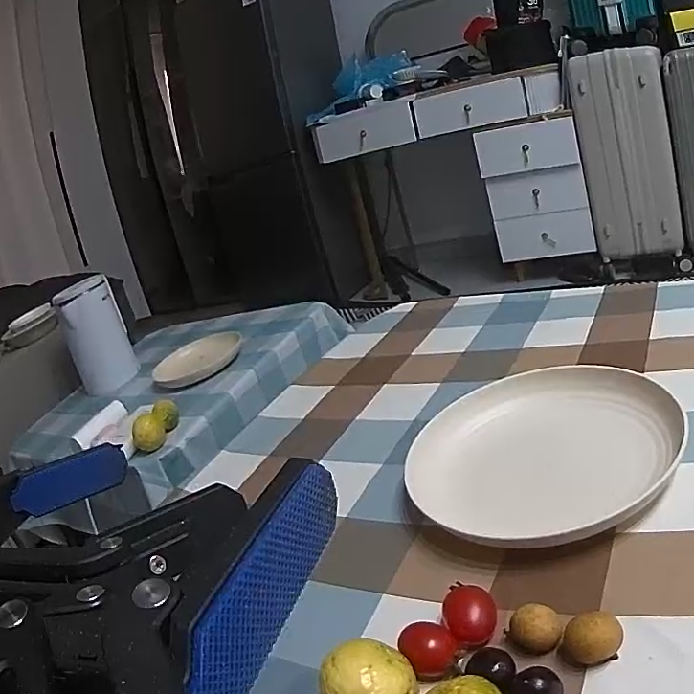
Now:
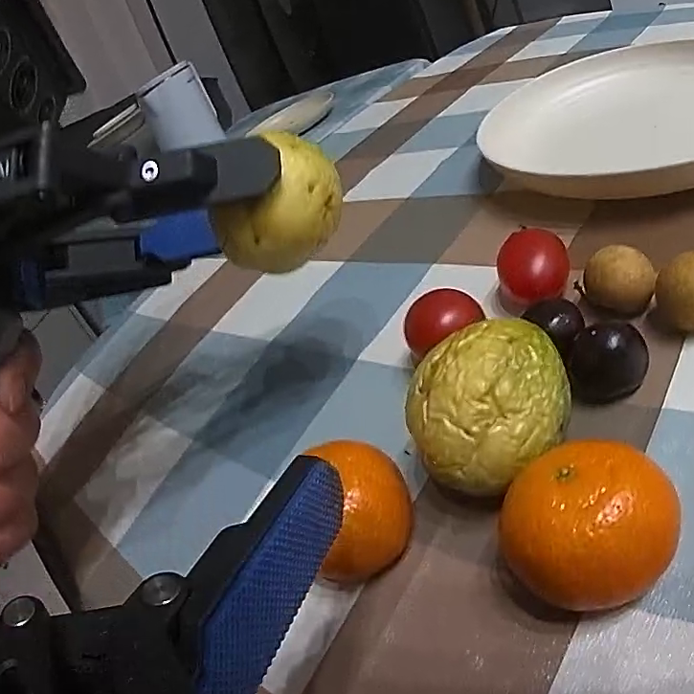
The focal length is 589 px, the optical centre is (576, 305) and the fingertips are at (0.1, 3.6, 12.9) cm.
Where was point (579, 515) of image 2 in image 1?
out of view
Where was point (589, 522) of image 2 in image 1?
out of view
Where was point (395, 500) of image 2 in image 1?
out of view
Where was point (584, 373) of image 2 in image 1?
out of view
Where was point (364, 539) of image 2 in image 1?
out of view
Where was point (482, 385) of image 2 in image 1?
out of view
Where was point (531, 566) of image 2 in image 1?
out of view
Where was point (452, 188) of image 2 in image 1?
[384, 513]
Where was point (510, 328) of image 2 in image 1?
[474, 690]
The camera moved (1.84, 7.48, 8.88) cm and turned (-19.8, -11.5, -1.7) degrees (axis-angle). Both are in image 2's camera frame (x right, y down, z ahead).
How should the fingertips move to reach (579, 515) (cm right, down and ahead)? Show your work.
Same point in image 1: out of view, so can't triangulate
Depth by eye ≈ 12.2 cm
Right of the camera ≈ 0.1 cm
Down from the camera ≈ 4.6 cm
Offset = (right, down, depth) - fingertips = (0.1, 4.6, 12.2) - (0.1, 3.6, 12.9) = (0.0, 1.0, -0.7) cm
Is that point where the fingertips would close? yes
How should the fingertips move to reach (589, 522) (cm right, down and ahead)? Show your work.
Same point in image 1: out of view, so can't triangulate
Depth by eye ≈ 12.1 cm
Right of the camera ≈ 0.3 cm
Down from the camera ≈ 4.7 cm
Offset = (right, down, depth) - fingertips = (0.3, 4.7, 12.1) - (0.1, 3.6, 12.9) = (0.2, 1.1, -0.8) cm
Is that point where the fingertips would close? yes
